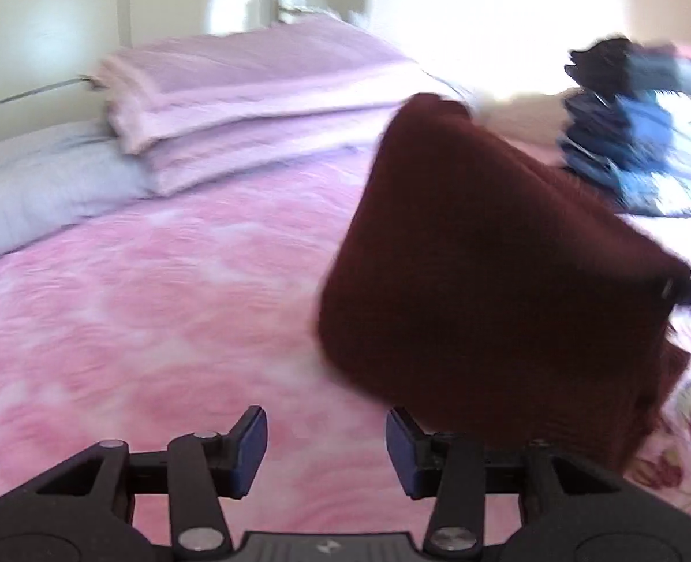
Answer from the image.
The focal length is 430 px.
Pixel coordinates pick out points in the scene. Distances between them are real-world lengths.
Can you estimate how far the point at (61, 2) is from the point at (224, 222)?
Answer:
206.3 cm
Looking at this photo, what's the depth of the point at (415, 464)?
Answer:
9.2 cm
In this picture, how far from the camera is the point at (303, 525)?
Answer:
21.5 cm
